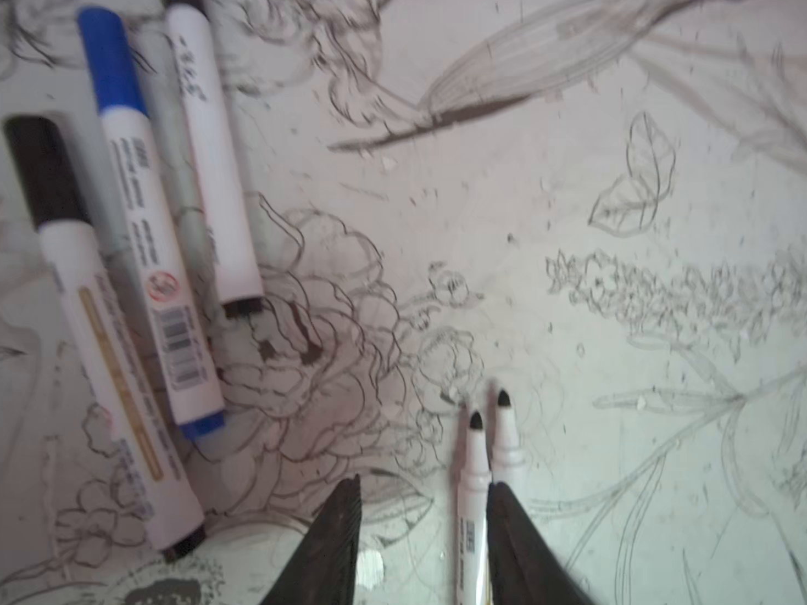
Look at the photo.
To keep the black cap seen at column 34, row 138 in the shot while discarding one half, left or right, which half goes?
Answer: right
Within the frame, could more equal-width items be lined up side by side to the left of the black cap seen at column 34, row 138 than to its right?
Answer: no
